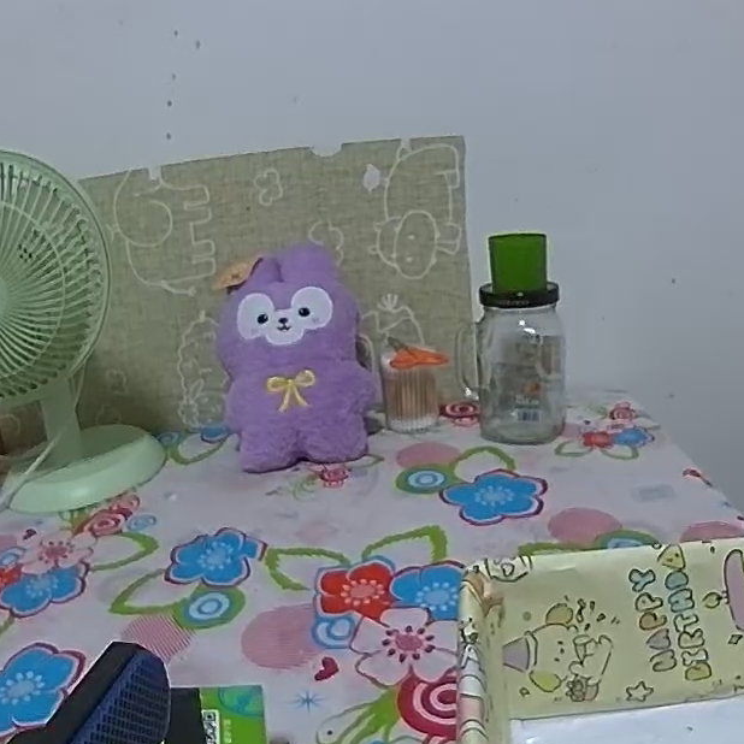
> Is the fluffy purple plush bunny farther from the camera than the yellow cartoon-printed box, or is it the other way around?
(1) the fluffy purple plush bunny (2) the yellow cartoon-printed box
(1)
> How wide is the fluffy purple plush bunny from the gripper's point of view?
(1) 0.12 meters (2) 0.18 meters
(1)
